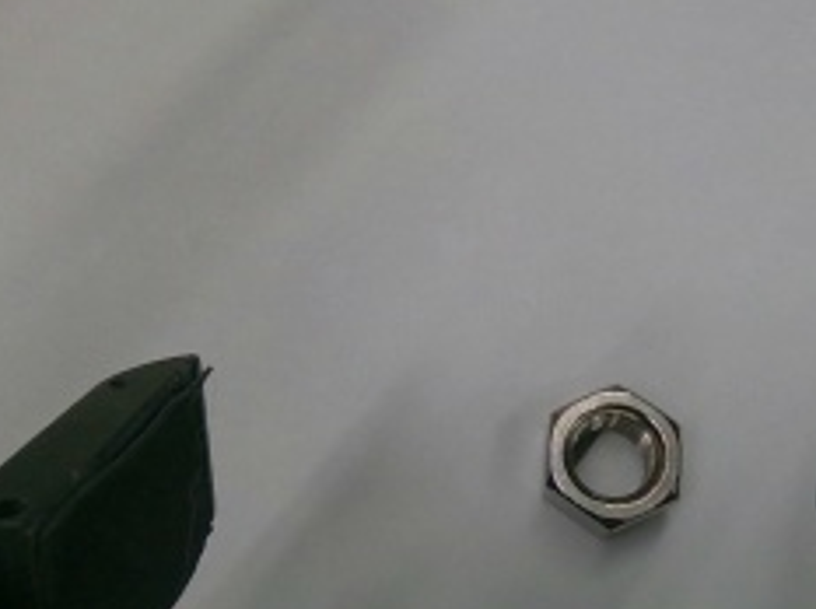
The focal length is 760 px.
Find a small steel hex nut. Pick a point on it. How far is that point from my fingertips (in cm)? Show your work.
Where the fingertips would meet: pixel (504, 400), depth: about 11.4 cm
Small steel hex nut: pixel (614, 411), depth: about 12.6 cm
Ahead = object depth - fingertip depth = 12.6 - 11.4 = 1.2 cm
Right of the fingertips: about 1.9 cm
Down from the fingertips: about 0.3 cm
Distance = sqrt(ahead^2 + right^2 + down^2) = sqrt(1.2^2 + 1.9^2 + 0.3^2) = 2.3 cm
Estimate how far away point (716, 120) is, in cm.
15.1
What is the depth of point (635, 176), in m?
0.148
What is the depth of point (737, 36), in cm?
15.7
